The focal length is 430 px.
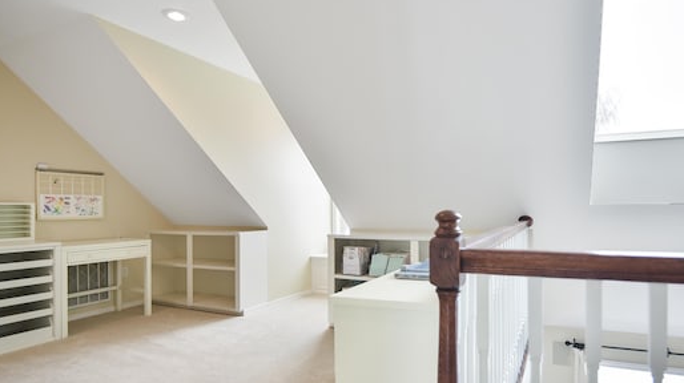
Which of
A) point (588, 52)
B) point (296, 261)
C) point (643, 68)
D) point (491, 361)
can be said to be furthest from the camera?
point (296, 261)

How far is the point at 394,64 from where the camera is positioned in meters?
2.40

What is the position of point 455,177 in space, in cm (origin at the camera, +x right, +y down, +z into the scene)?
(81, -10, 299)

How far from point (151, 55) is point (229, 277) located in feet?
7.55

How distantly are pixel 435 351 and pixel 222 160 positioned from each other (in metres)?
2.94

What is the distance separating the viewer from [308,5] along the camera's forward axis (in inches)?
88.7

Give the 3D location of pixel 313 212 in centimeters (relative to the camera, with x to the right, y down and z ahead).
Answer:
(-32, 23, 496)

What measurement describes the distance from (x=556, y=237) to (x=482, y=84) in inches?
53.5

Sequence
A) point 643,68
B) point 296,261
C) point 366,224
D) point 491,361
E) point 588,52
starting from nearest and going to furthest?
point 491,361 → point 588,52 → point 643,68 → point 366,224 → point 296,261

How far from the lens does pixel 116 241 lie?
3869mm

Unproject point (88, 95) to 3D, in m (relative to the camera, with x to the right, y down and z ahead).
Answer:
(-2.01, -0.77, 3.60)

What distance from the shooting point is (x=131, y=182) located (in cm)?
439

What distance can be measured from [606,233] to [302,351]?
224cm

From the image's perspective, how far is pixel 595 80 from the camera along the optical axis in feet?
6.91

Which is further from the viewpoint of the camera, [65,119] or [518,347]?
[65,119]

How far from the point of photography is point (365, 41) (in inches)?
92.1

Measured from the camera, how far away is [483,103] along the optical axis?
95.9 inches

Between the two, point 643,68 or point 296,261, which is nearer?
point 643,68

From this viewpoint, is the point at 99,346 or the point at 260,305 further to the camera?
the point at 260,305

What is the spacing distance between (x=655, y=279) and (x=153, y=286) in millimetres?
4671

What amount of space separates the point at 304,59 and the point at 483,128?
116 centimetres

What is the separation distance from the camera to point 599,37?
6.32 ft

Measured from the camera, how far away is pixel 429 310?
120 cm
